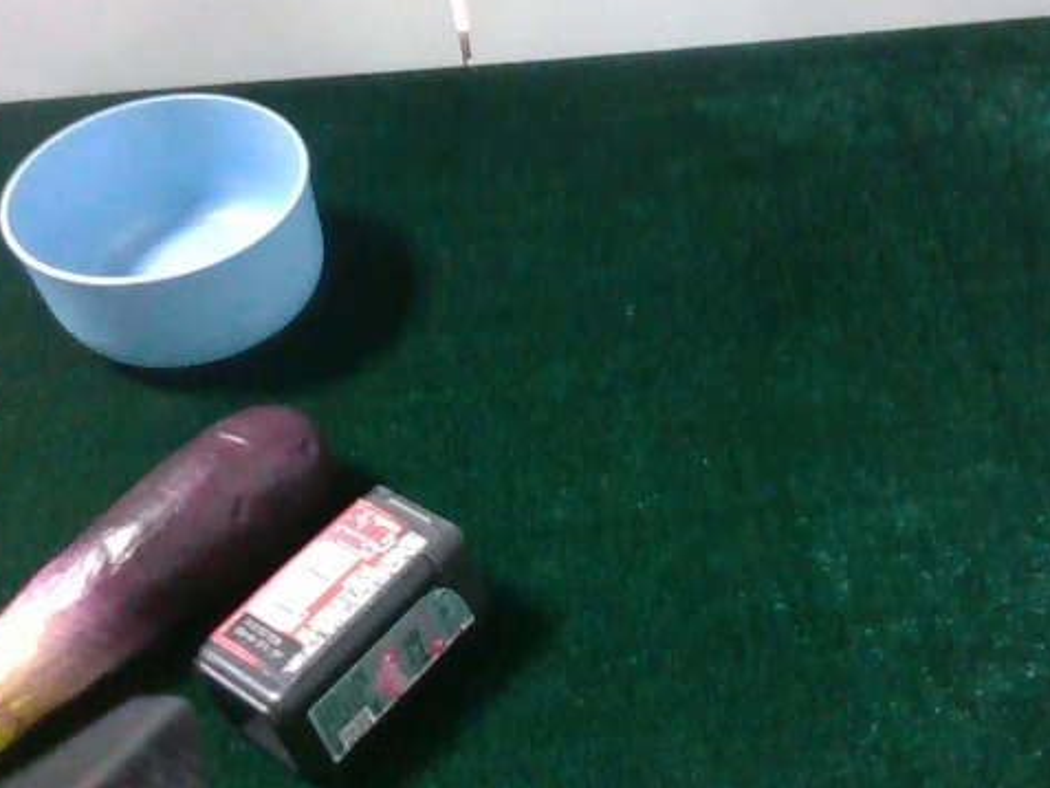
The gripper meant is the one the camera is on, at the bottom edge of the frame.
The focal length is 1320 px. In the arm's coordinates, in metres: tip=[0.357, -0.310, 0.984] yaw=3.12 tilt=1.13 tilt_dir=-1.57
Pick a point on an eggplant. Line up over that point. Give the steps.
Eggplant: pixel (146, 549)
Where the gripper would land: below the image
Error right in the image ≈ -0.176 m
Error up in the image ≈ 0.198 m
Image right, in the arm's axes = (cos(yaw), sin(yaw)) = (cos(3.12), sin(3.12)) = (-1.000, 0.022)
Image up, in the arm's axes = (-sin(yaw), cos(yaw)) = (-0.022, -1.000)
Move = error right · image right + error up · image up = -0.176 · (-1.000, 0.022) + 0.198 · (-0.022, -1.000) = (0.172, -0.202) m
Goal = tip + move = (0.357, -0.310) + (0.172, -0.202) = (0.529, -0.512) m
Length of the move = √(0.172² + (-0.202)²) = 0.265 m
Lined up to begin with (within 0.02 m)? 0.265 ≥ 0.02, so no
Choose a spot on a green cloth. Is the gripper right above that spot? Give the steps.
Green cloth: pixel (914, 463)
Where the gripper would land: below the image
Error right in the image ≈ 0.074 m
Error up in the image ≈ 0.259 m
Image right, in the arm's axes = (cos(yaw), sin(yaw)) = (cos(3.12), sin(3.12)) = (-1.000, 0.022)
Image up, in the arm's axes = (-sin(yaw), cos(yaw)) = (-0.022, -1.000)
Move = error right · image right + error up · image up = 0.074 · (-1.000, 0.022) + 0.259 · (-0.022, -1.000) = (-0.080, -0.257) m
Goal = tip + move = (0.357, -0.310) + (-0.080, -0.257) = (0.277, -0.567) m
Length of the move = √((-0.080)² + (-0.257)²) = 0.269 m
Lined up (within 0.02 m)? 0.269 ≥ 0.02, so no
